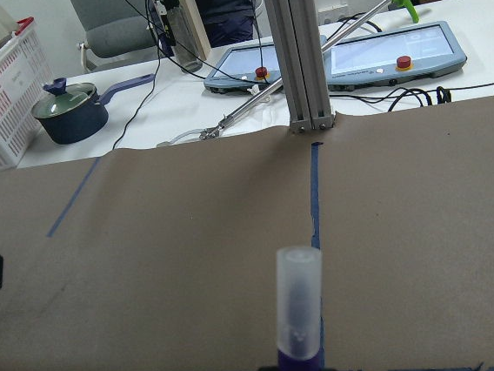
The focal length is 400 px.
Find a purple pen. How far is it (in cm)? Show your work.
Position in the image: (298, 264)
Edges: (277, 316), (320, 316)
Size in the image = 320 - 277 = 43 px
Physical size: about 1.6 cm
Depth = focal length * physical size / size in the image = 400 * 1.6 / 43 = 14.9 cm
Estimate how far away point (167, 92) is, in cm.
112.6
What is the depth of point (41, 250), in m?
0.576
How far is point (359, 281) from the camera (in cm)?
41.4
